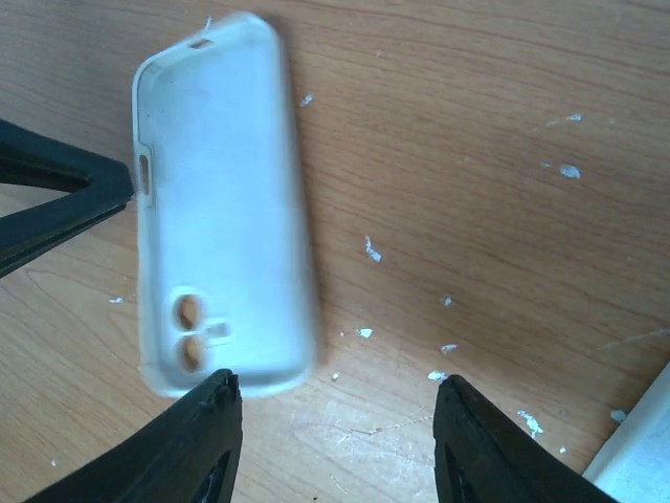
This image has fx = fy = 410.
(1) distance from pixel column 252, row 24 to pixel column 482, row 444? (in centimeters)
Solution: ~18.0 centimeters
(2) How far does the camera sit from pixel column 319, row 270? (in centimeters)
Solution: ~16.5 centimeters
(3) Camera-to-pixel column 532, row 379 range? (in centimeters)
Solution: ~13.7 centimeters
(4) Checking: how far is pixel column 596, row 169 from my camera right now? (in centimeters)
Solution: ~13.4 centimeters
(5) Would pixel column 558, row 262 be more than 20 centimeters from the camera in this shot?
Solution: No
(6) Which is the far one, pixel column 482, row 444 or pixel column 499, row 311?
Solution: Pixel column 499, row 311
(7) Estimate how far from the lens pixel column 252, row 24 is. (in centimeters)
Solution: ~17.7 centimeters
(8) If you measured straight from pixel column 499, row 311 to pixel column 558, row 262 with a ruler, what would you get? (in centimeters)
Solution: ~2.5 centimeters
